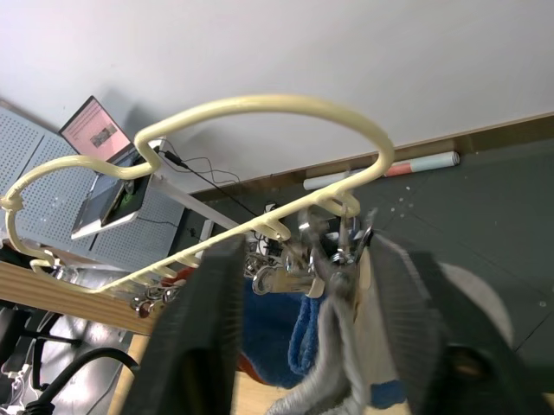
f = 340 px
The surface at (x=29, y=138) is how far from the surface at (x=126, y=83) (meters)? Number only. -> 0.671
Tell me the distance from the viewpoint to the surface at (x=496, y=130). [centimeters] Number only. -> 97.9
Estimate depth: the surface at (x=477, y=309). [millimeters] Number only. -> 68
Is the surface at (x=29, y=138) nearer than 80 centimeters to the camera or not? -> No.
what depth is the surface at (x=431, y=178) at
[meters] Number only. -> 1.121
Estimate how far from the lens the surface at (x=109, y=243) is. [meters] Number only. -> 1.631
